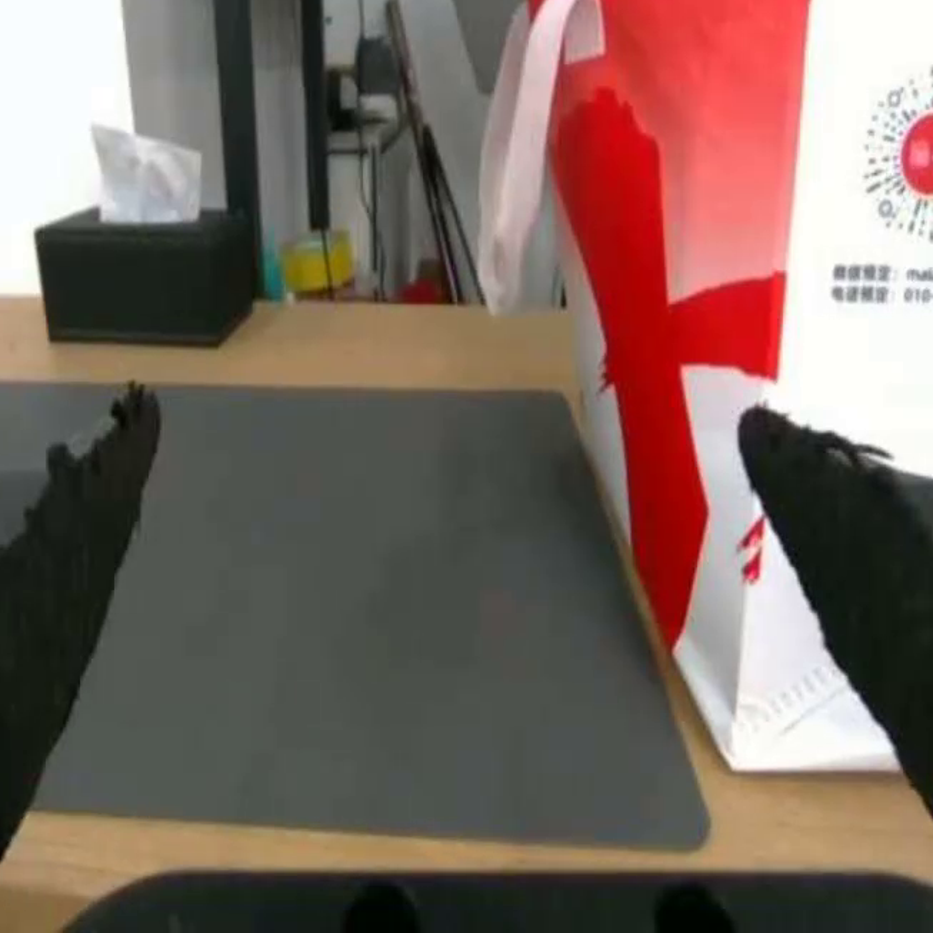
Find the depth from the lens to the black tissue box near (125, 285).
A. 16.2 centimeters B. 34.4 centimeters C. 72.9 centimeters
C. 72.9 centimeters
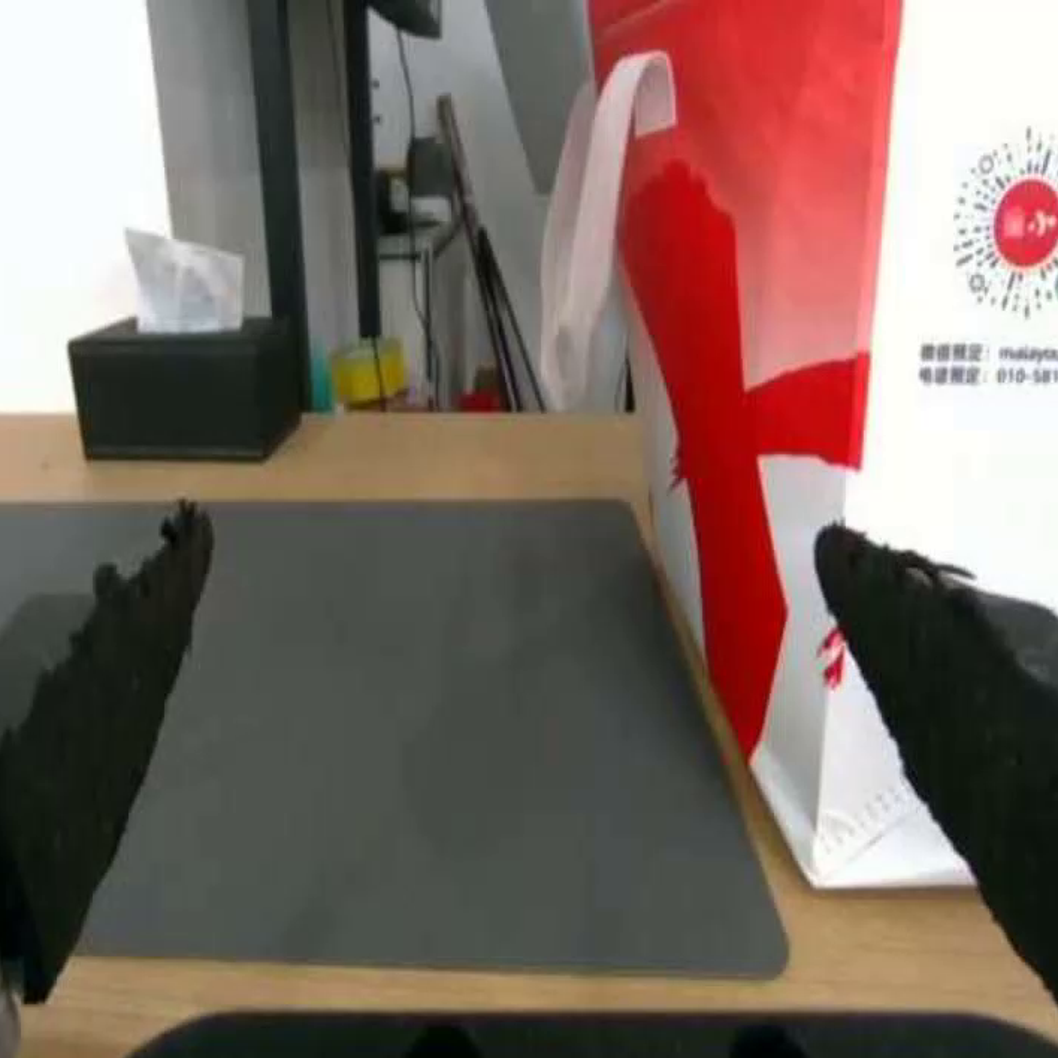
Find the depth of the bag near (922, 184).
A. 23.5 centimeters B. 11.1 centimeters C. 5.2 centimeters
A. 23.5 centimeters
